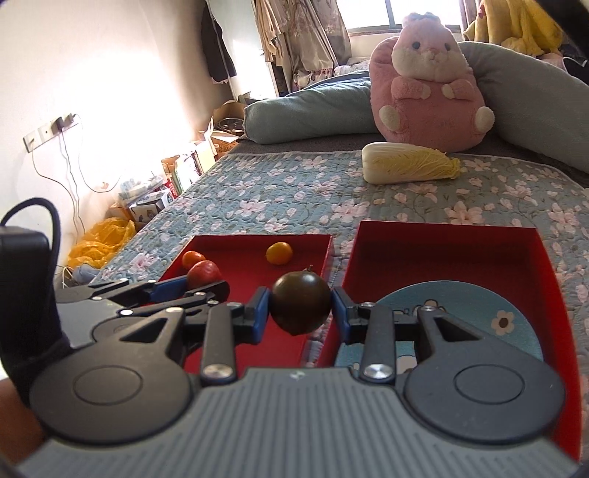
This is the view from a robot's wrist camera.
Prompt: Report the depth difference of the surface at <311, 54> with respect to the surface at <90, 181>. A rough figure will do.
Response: 89 cm

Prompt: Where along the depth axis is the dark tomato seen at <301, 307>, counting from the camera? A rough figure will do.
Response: 12 cm

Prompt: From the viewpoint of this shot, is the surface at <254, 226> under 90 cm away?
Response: yes

